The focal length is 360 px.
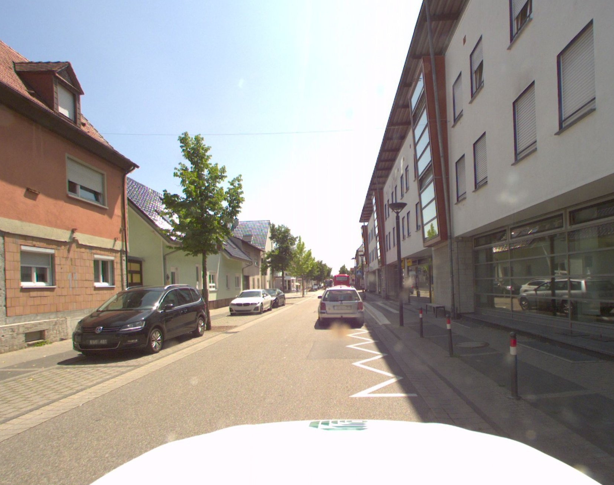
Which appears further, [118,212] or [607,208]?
[118,212]

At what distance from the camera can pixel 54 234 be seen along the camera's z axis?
487 inches

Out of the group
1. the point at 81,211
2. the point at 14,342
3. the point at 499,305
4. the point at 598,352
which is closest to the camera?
the point at 598,352

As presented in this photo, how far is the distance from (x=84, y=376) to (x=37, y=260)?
21.5 feet

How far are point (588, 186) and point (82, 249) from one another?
14986 mm

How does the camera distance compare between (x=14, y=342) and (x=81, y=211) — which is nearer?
(x=14, y=342)

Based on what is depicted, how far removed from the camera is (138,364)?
7792 millimetres

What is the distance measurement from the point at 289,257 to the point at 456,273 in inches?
810

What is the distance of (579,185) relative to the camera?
20.2 ft

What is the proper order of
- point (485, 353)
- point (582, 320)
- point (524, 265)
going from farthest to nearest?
1. point (524, 265)
2. point (582, 320)
3. point (485, 353)

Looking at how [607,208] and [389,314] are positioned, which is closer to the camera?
[607,208]

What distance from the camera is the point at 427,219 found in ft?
53.2

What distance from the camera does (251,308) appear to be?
20.4m

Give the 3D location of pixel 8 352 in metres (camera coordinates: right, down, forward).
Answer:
(-7.99, 2.98, 10.11)

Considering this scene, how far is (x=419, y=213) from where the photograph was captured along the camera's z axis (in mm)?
19044

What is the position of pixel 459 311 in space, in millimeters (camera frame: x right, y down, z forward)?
(5701, 2540, 12789)

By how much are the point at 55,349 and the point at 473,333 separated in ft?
38.4

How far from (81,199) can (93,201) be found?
1.06 metres

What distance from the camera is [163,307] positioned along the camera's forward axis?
9693mm

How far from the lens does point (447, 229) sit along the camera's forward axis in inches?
524

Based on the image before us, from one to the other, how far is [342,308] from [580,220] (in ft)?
24.1

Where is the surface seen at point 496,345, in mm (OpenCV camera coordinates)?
(4191, 2233, 7445)

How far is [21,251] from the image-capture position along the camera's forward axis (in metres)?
11.1
